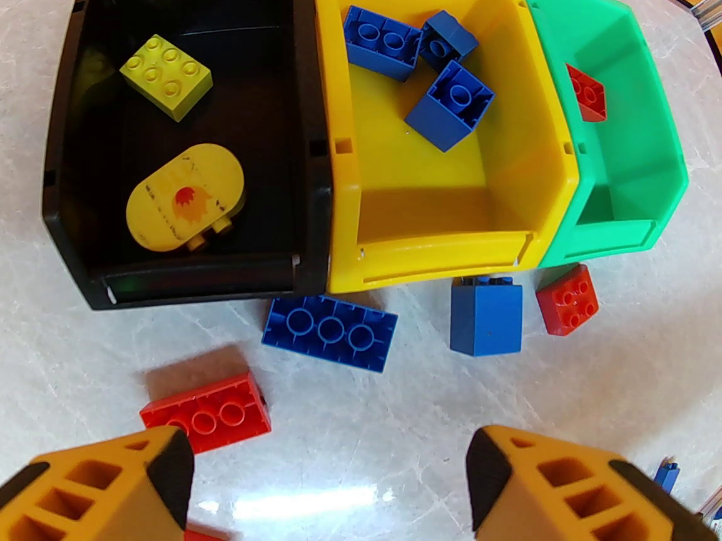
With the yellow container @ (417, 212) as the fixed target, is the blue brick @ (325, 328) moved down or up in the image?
up
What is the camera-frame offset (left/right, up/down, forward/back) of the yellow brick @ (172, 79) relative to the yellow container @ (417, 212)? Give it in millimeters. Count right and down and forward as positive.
[-138, -74, -26]
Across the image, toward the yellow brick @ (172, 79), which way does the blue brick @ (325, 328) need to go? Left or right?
left
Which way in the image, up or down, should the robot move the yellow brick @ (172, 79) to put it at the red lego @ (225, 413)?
down
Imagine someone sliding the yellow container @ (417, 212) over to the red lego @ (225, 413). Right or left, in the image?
left
